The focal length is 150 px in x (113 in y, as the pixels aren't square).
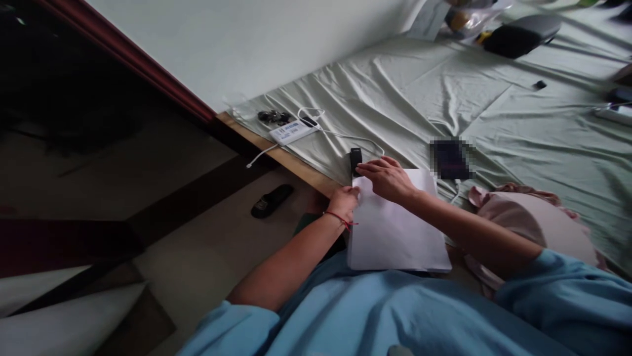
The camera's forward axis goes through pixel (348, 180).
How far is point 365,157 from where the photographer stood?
1.514ft

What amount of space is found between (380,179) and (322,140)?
0.283 metres

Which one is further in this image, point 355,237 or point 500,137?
point 500,137

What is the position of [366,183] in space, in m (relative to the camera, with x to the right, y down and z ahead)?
(0.046, 0.011, 0.401)

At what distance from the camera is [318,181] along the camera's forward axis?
0.420 meters

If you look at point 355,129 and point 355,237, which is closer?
point 355,237

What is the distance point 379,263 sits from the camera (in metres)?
0.318

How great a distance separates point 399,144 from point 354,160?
0.171m

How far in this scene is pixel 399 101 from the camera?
571mm

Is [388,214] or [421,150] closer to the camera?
[388,214]

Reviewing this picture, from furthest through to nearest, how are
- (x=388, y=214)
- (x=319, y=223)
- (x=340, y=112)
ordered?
1. (x=340, y=112)
2. (x=388, y=214)
3. (x=319, y=223)

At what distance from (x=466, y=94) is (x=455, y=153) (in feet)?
1.169

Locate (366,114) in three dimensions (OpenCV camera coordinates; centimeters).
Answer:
(6.2, -29.6, 53.3)

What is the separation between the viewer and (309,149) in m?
0.475

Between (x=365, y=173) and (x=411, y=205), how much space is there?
0.419 ft

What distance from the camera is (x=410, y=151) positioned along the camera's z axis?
47.0 centimetres

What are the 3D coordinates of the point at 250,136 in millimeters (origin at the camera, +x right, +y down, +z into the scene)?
(-321, -186, 502)

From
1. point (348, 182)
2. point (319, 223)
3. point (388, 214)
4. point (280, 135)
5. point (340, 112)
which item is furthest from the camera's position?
point (340, 112)

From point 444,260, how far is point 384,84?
78.8 centimetres

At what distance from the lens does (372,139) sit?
1.601 feet

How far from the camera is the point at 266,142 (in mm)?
488

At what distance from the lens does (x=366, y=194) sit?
37.7 cm

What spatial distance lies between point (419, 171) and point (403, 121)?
250 mm
